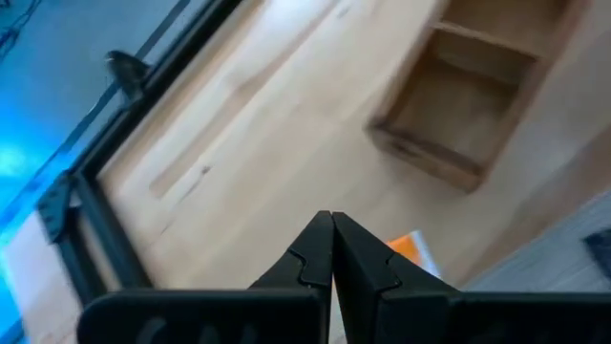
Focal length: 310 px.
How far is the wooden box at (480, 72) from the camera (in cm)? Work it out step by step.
Real span ~ 8.7 cm
Edges: (423, 37), (529, 102)
Span in the image = sqrt((529 - 423)**2 + (102 - 37)**2) = 124 px
Depth = focal length * real span / span in the image = 310 * 8.7 / 124 = 21.8 cm
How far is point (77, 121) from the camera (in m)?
1.799
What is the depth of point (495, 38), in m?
0.198
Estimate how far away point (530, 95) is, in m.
0.215
